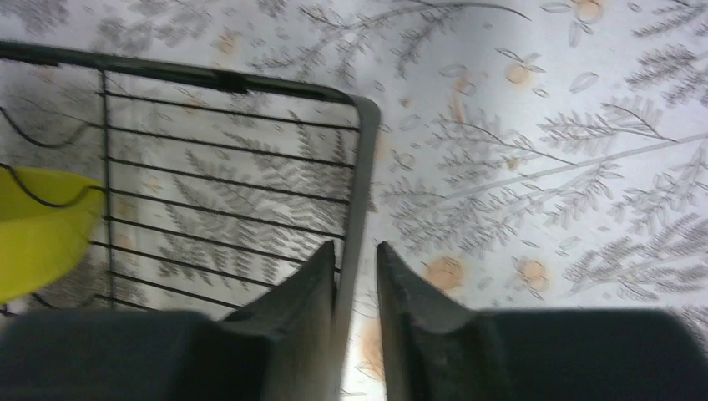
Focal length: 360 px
Prompt: Determine whether the yellow-green bowl @ (45, 233) is within 30 cm of the end-effector fingertips. Write 1 for yes and 0 for no.
Response: 1

